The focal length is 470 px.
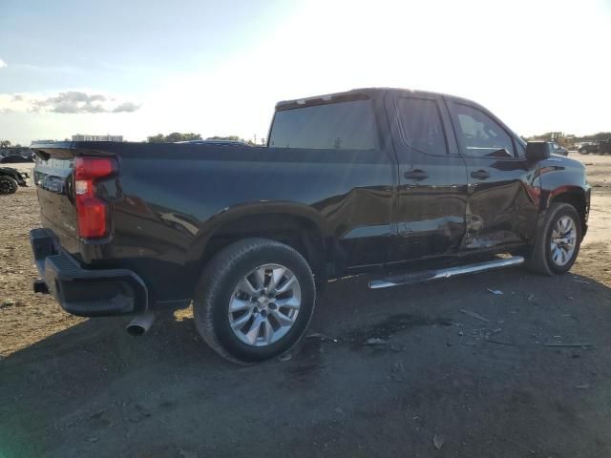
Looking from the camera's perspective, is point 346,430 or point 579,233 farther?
point 579,233

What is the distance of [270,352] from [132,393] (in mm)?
951

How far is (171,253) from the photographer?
3055mm

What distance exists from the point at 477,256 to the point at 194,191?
10.5ft

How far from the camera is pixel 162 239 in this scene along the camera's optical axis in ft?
9.82

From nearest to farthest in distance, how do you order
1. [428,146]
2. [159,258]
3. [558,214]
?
1. [159,258]
2. [428,146]
3. [558,214]

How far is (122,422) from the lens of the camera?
8.91ft

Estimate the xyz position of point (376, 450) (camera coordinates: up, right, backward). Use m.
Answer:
(-1.15, 0.37, -2.44)

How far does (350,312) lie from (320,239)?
1084mm

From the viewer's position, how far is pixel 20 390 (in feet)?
10.0

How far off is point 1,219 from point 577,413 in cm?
1084

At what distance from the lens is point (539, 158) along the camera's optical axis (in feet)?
16.3

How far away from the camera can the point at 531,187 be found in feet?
16.7

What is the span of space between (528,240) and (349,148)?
2.46 meters

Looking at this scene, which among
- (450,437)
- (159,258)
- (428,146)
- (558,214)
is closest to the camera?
(450,437)

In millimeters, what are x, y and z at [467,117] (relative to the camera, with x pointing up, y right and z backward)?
(1117, 1626, -4742)

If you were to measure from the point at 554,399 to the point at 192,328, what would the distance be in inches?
109

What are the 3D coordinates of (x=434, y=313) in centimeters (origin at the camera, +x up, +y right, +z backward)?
(-79, 120, -439)

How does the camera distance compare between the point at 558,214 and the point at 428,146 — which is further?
the point at 558,214

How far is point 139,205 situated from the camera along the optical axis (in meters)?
2.88

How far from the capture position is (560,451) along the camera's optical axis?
2428mm

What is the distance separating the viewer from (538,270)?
5484 millimetres
